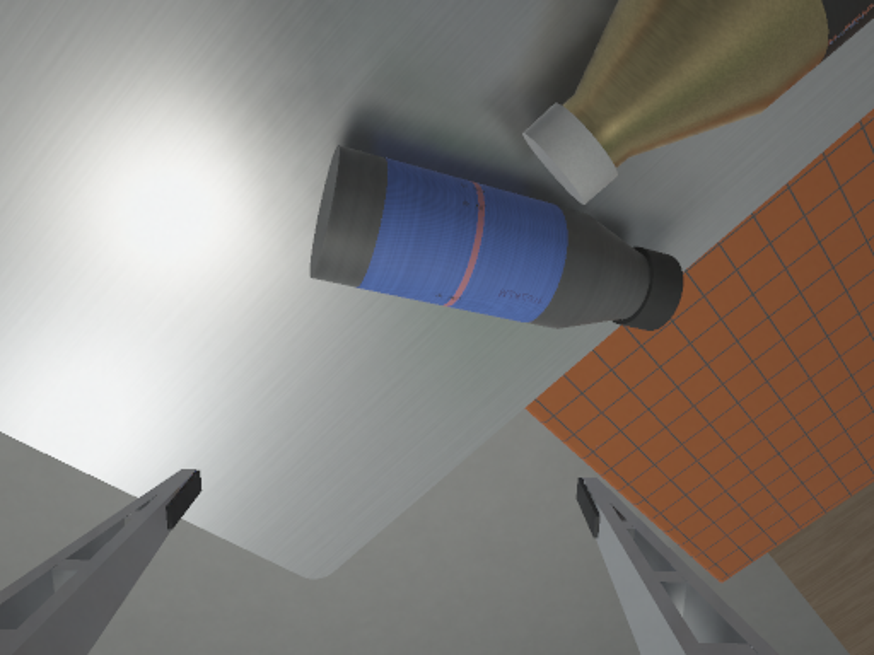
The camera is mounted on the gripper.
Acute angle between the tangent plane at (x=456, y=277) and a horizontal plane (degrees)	10
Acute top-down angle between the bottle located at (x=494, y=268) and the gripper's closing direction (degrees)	17
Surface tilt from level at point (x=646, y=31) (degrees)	59
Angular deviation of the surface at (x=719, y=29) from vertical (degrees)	59
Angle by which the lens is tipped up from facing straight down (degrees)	31
